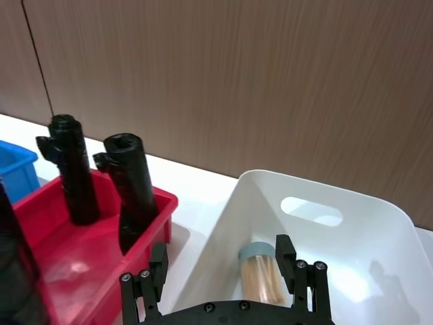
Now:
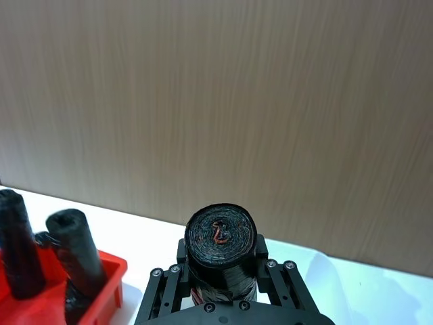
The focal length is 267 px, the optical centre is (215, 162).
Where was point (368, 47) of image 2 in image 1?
out of view
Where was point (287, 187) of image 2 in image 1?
[348, 137]
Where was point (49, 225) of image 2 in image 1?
[108, 146]
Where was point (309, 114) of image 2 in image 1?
[387, 49]
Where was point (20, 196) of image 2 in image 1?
[78, 122]
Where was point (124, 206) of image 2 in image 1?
[171, 154]
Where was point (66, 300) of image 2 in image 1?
[120, 228]
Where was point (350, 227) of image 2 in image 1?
[418, 186]
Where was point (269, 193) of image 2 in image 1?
[327, 143]
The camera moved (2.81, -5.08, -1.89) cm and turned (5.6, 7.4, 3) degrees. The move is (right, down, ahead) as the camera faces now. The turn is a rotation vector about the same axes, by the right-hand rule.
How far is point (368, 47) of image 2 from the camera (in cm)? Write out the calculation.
In image 1: out of view, so can't triangulate
Estimated depth ~ 35.3 cm
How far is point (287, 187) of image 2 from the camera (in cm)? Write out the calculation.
In image 1: (348, 137)
Lens distortion: small
Corrected for the turn = (348, 137) rotated by (-5.6, -7.4, -3) degrees = (306, 158)
Parallax in y = 158 - 187 = -29 px
Pixels from centre = 158 - 162 = -4 px
Depth = (focal length * move down - pixels from centre * move ahead) / parallax = (267 * (-5.08) - (-4) * (-1.89)) / (-29) = (-1356.36 - 7.56) / (-29) = -1363.92 / (-29) = 47.0 cm
